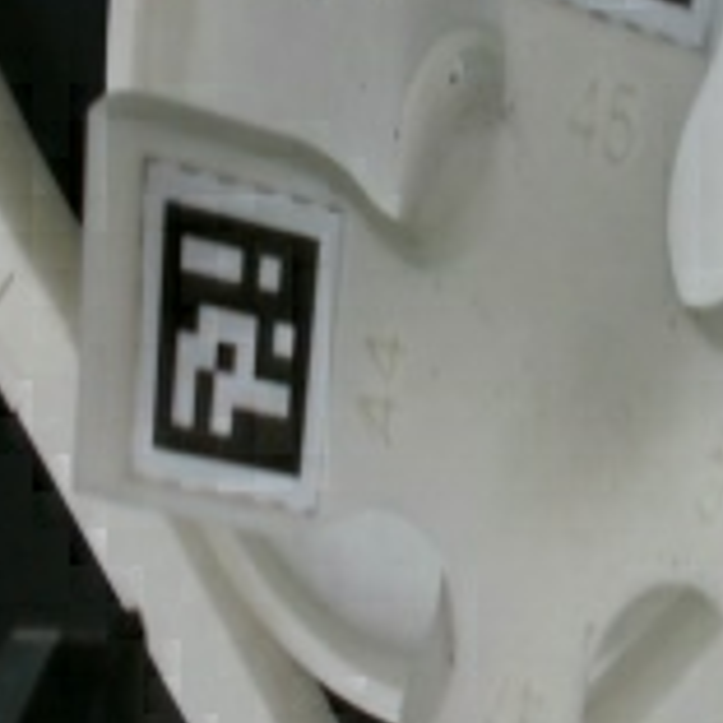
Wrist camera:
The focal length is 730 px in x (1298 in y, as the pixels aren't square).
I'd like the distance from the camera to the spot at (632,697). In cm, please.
I'd estimate 21.7 cm.

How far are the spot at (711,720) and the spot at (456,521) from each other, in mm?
Straight line: 145 mm.

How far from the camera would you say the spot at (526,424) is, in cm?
I'd estimate 10.1 cm.

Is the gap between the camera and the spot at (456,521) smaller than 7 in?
Yes.

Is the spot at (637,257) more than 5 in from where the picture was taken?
No.

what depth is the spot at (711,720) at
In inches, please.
Maybe 8.3 in.

